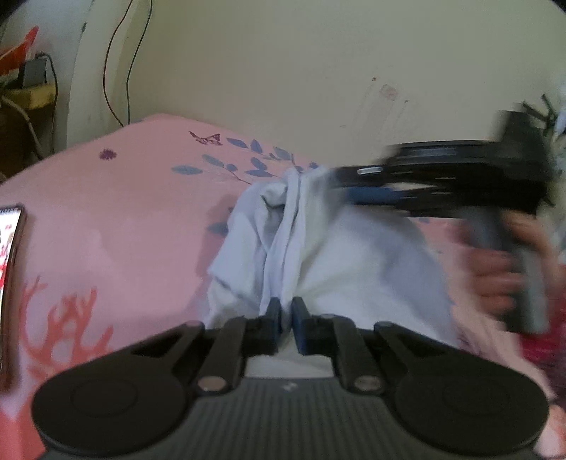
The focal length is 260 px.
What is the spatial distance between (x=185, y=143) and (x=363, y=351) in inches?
16.18

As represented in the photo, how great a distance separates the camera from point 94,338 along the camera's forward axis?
0.111 m

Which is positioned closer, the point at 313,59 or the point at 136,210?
the point at 136,210

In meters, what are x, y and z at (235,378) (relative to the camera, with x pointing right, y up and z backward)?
(-0.014, -0.034, -0.062)

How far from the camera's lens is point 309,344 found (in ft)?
0.305

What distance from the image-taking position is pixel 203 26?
0.367m

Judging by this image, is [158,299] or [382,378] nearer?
[382,378]

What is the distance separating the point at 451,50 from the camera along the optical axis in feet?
1.163

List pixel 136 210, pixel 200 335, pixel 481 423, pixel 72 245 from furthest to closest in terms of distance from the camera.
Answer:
pixel 136 210 > pixel 72 245 > pixel 200 335 > pixel 481 423

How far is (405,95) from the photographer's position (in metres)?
0.432

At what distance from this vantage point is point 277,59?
1.353 feet

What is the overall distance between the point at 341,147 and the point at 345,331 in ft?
1.605

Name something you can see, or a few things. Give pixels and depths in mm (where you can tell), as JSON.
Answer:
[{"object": "pink floral bedsheet", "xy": [124, 219], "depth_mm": 196}, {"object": "phone", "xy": [11, 248]}, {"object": "cream wall", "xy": [283, 71], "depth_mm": 426}, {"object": "white garment", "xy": [318, 248]}]

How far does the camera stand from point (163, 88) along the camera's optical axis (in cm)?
44.3

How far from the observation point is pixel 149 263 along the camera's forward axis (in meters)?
0.174

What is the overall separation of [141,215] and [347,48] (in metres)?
0.457

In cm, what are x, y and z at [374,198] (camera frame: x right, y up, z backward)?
(6.6, 3.6, -19.8)

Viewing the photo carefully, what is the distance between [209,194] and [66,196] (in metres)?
0.159
